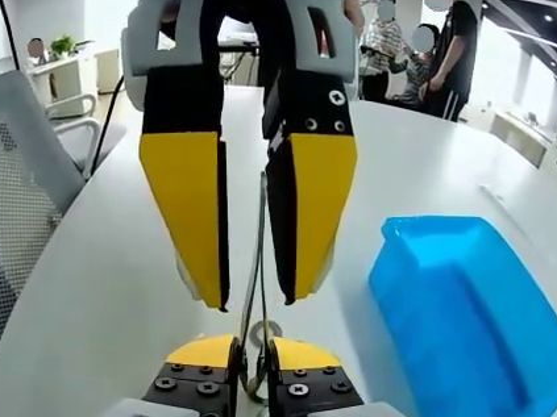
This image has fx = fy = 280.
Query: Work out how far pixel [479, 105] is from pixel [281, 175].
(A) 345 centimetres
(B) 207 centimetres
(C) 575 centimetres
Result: A
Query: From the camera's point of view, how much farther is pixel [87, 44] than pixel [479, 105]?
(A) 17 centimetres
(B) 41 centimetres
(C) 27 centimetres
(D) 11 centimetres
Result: B
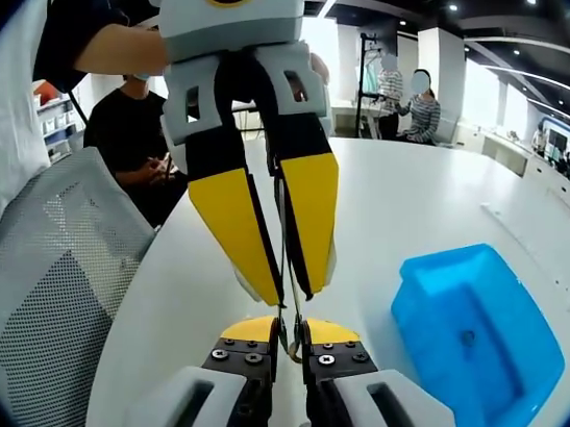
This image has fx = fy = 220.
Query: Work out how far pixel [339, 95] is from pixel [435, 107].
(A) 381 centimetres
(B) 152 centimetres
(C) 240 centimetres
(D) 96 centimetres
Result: C
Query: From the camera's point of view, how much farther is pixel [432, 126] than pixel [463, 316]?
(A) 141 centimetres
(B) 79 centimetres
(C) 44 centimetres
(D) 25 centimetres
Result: A
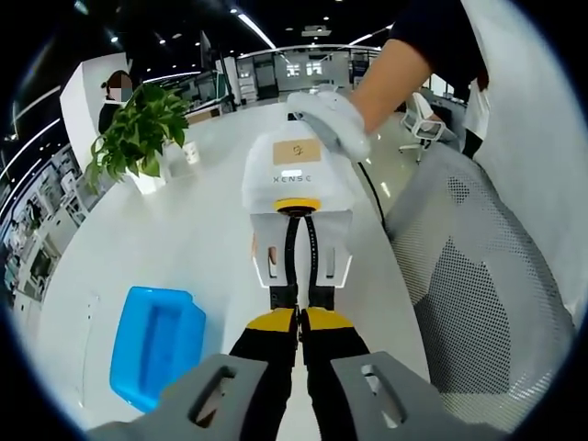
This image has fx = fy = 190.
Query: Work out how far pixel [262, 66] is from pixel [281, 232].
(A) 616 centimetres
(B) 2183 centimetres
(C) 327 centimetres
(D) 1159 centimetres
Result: A
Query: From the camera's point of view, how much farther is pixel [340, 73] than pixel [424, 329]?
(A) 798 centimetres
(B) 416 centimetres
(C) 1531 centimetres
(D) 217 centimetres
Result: B
